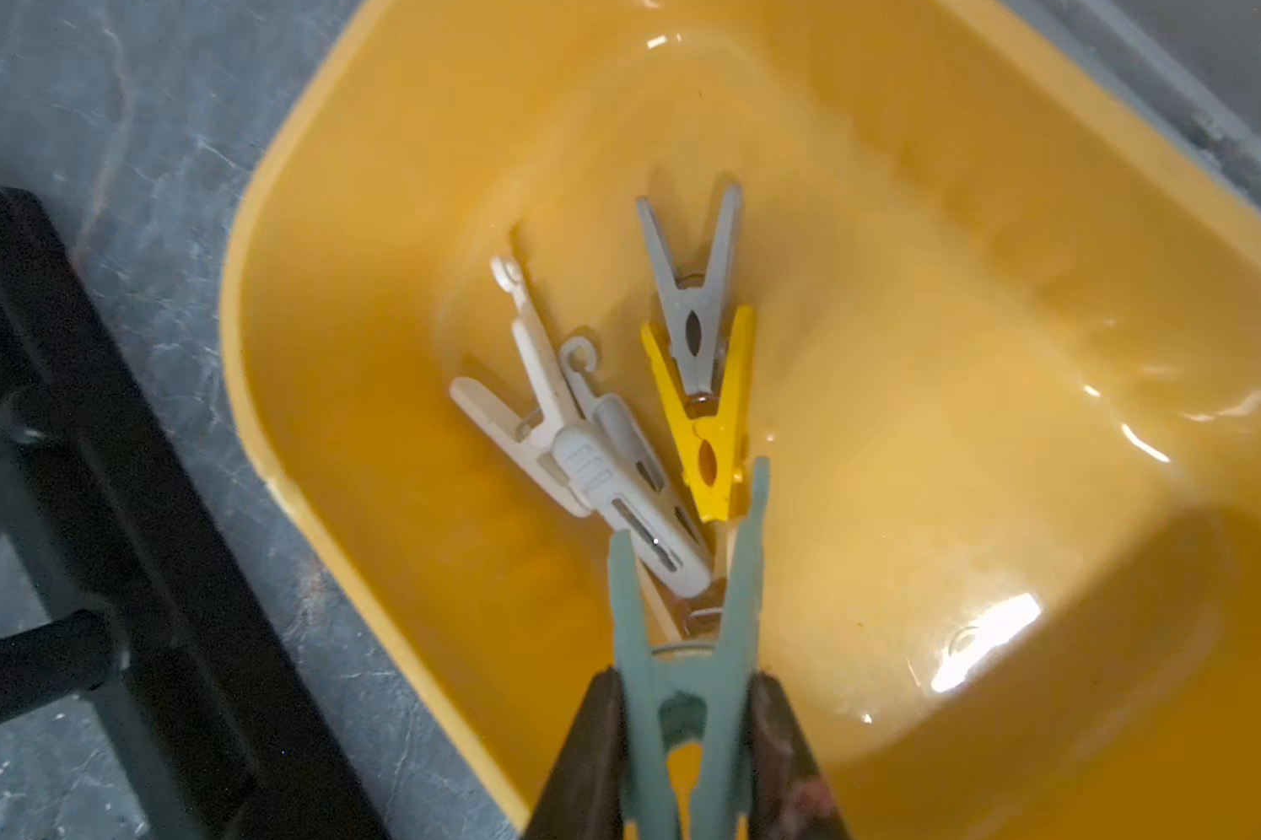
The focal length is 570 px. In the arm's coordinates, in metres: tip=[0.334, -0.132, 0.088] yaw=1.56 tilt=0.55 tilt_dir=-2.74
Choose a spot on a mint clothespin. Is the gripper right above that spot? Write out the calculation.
Mint clothespin: at (733, 673)
Where the gripper would land: (700, 701)
Offset right in the picture ~ 0.006 m
Offset up in the picture ~ 0.005 m
Picture right, in the arm's axes = (cos(yaw), sin(yaw)) = (cos(1.56), sin(1.56)) = (0.011, 1.000)
Picture up, in the arm's axes = (-sin(yaw), cos(yaw)) = (-1.000, 0.011)
Move = offset right * picture right + offset up * picture up = 0.006 * (0.011, 1.000) + 0.005 * (-1.000, 0.011) = (-0.005, 0.006) m
Goal = tip + move = (0.334, -0.132) + (-0.005, 0.006) = (0.329, -0.126) m
Length of the move = sqrt((-0.005)**2 + 0.006**2) = 0.008 m
Lined up (within 0.02 m)? 0.008 < 0.02, so yes
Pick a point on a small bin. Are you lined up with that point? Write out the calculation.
Small bin: at (292, 239)
Where the gripper would land: (700, 701)
Offset right in the picture ~ -0.109 m
Offset up in the picture ~ 0.084 m
Picture right, in the arm's axes = (cos(yaw), sin(yaw)) = (cos(1.56), sin(1.56)) = (0.011, 1.000)
Picture up, in the arm's axes = (-sin(yaw), cos(yaw)) = (-1.000, 0.011)
Move = offset right * picture right + offset up * picture up = -0.109 * (0.011, 1.000) + 0.084 * (-1.000, 0.011) = (-0.085, -0.108) m
Goal = tip + move = (0.334, -0.132) + (-0.085, -0.108) = (0.249, -0.240) m
Length of the move = sqrt((-0.085)**2 + (-0.108)**2) = 0.137 m
Lined up (within 0.02 m)? 0.137 >= 0.02, so no
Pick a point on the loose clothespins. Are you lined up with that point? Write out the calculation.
Loose clothespins: at (698, 396)
Where the gripper would land: (700, 701)
Offset right in the picture ~ -0.016 m
Offset up in the picture ~ 0.049 m
Picture right, in the arm's axes = (cos(yaw), sin(yaw)) = (cos(1.56), sin(1.56)) = (0.011, 1.000)
Picture up, in the arm's axes = (-sin(yaw), cos(yaw)) = (-1.000, 0.011)
Move = offset right * picture right + offset up * picture up = -0.016 * (0.011, 1.000) + 0.049 * (-1.000, 0.011) = (-0.049, -0.015) m
Goal = tip + move = (0.334, -0.132) + (-0.049, -0.015) = (0.285, -0.147) m
Length of the move = sqrt((-0.049)**2 + (-0.015)**2) = 0.051 m
Lined up (within 0.02 m)? 0.051 >= 0.02, so no
